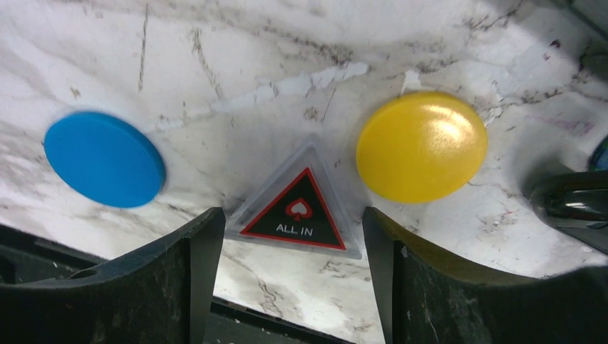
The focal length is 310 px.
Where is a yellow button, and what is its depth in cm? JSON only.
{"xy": [423, 139], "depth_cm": 11.9}
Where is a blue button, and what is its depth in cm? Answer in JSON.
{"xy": [104, 158], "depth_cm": 13.6}
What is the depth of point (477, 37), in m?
0.10
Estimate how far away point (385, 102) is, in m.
0.12
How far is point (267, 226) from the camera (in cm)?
15.7
